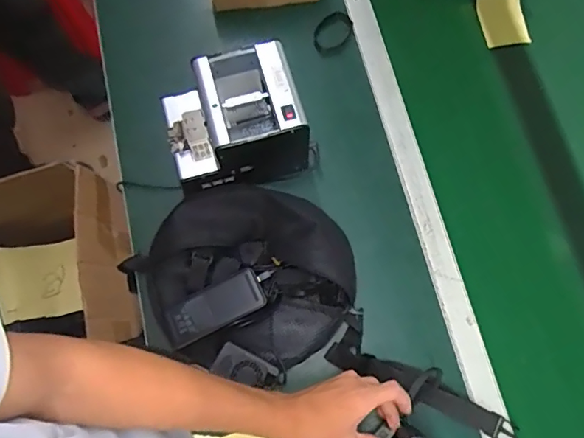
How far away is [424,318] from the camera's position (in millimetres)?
675

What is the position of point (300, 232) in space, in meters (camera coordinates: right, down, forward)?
(0.011, 0.018, 0.651)

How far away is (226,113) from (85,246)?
391 mm

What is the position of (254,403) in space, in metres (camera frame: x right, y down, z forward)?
(-0.036, 0.182, 0.487)

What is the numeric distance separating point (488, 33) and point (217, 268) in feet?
1.847

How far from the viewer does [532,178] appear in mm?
810

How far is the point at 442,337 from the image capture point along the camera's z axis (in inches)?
26.15

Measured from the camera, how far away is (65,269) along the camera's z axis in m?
1.042

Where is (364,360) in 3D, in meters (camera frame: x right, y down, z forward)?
(0.094, 0.183, 0.636)

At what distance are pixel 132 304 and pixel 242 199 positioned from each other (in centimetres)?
32.6

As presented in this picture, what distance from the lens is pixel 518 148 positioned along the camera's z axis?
0.812 meters

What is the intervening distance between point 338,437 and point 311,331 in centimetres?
18.1

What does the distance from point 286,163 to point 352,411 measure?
1.084ft

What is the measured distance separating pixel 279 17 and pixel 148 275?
45.1cm

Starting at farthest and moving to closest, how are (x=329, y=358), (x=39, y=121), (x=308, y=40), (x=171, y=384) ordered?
(x=39, y=121), (x=308, y=40), (x=329, y=358), (x=171, y=384)

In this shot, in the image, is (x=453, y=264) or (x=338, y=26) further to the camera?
(x=338, y=26)

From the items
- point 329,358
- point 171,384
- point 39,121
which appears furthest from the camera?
point 39,121

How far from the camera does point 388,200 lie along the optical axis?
0.723m

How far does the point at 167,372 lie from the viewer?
0.455 meters

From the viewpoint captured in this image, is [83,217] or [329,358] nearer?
[329,358]

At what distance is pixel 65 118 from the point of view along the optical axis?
1.526 metres

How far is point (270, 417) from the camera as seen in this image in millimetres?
487

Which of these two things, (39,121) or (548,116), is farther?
(39,121)
